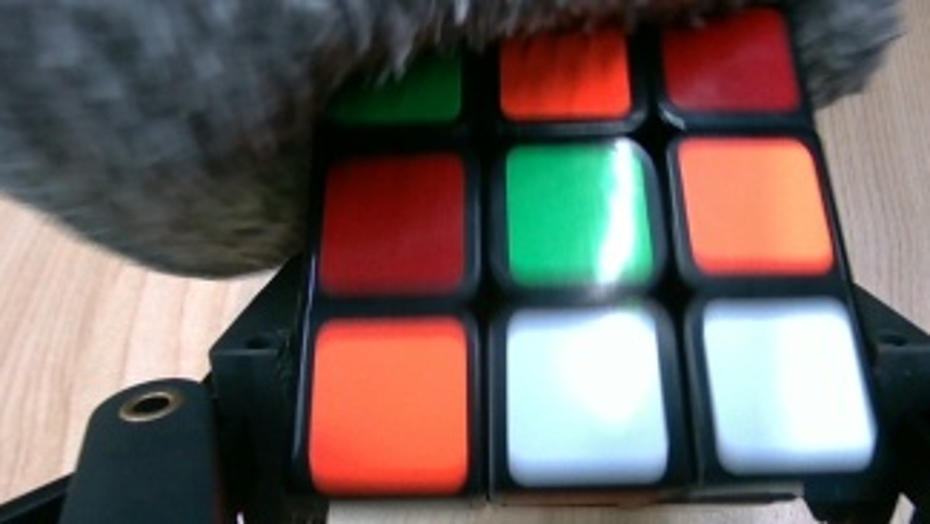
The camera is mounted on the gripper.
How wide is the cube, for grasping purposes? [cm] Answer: 1.7 centimetres
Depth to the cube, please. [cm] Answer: 7.2 centimetres
